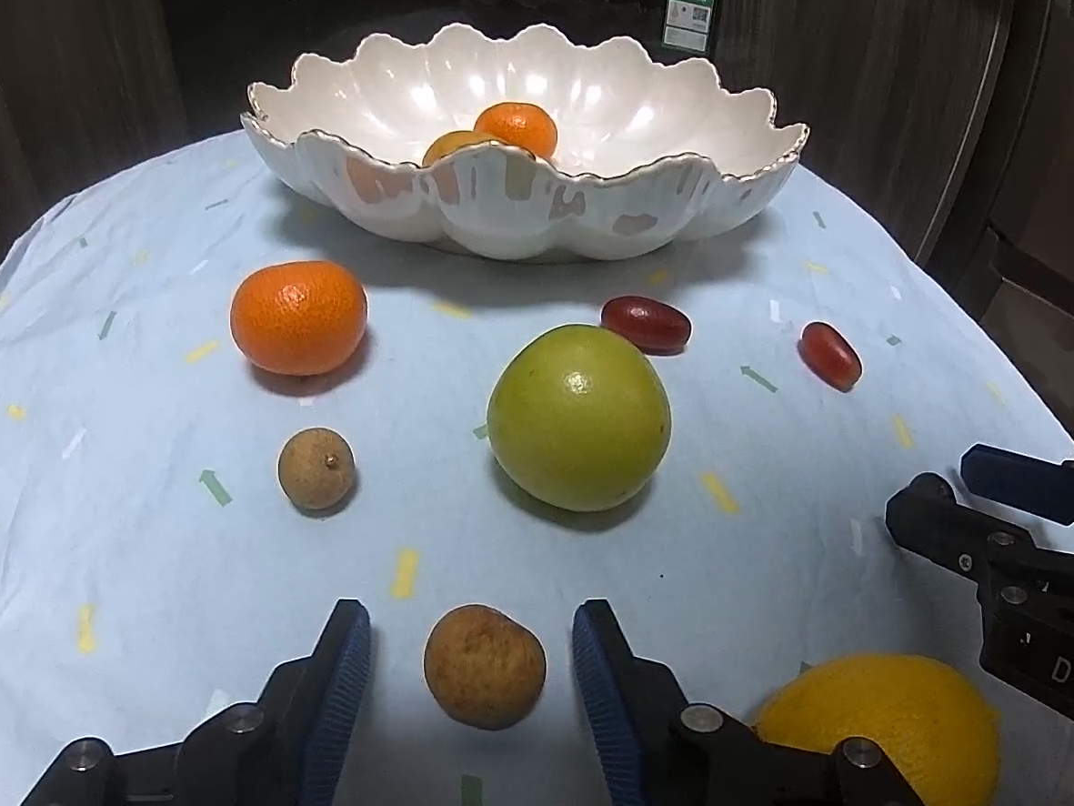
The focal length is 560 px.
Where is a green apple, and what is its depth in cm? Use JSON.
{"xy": [580, 405], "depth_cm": 12.7}
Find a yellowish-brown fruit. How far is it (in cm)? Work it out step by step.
Location: (318, 466)
Endpoints: (316, 428), (316, 511)
Apparent size = 511 - 428 = 83 px
Actual size ~ 2.3 cm
Distance from the camera = focal length * actual size / apparent size = 560 * 2.3 / 83 = 15.5 cm
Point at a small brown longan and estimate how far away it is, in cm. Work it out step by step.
Location: (485, 668)
Endpoints: (427, 641), (538, 696)
Apparent size = sqrt((538 - 427)**2 + (696 - 641)**2) = 124 px
Actual size ~ 2.6 cm
Distance from the camera = focal length * actual size / apparent size = 560 * 2.6 / 124 = 11.7 cm
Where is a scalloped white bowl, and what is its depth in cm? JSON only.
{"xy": [657, 121], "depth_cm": 29.7}
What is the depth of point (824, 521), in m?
0.150
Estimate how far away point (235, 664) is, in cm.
12.7
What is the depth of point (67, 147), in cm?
39.7
